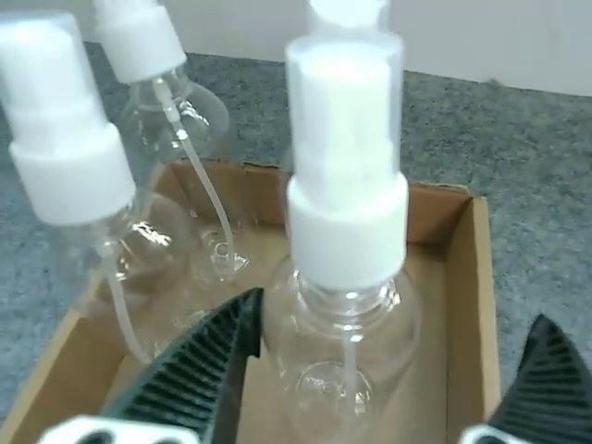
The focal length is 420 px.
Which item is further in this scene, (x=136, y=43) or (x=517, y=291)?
(x=517, y=291)

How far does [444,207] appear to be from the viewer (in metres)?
0.192

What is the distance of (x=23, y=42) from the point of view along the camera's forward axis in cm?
8.0

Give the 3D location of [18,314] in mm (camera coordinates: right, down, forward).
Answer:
(-142, 45, 206)

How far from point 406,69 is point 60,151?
26.6 centimetres

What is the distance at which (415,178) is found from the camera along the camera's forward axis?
0.243 m

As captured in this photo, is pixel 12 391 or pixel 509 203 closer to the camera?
pixel 12 391

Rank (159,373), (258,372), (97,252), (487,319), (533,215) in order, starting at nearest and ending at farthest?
1. (159,373)
2. (97,252)
3. (487,319)
4. (258,372)
5. (533,215)

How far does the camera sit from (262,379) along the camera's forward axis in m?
0.179

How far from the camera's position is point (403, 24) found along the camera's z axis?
0.279 m

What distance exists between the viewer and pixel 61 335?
0.153m

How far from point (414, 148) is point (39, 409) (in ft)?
0.736

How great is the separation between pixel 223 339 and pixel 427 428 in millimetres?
110

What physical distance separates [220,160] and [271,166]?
0.040 m

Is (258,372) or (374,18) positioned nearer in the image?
(374,18)

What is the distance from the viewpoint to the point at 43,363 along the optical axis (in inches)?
5.80

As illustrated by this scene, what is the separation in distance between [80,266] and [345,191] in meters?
0.078

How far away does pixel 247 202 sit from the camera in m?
0.207

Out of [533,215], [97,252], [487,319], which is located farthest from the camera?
[533,215]

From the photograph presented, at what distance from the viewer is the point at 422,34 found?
0.281 metres

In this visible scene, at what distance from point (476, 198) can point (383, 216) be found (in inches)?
4.80

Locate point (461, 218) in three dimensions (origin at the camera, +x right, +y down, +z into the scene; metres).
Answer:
(0.071, -0.002, 0.192)

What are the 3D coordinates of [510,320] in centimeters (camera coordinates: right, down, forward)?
(9.2, 4.4, 18.9)
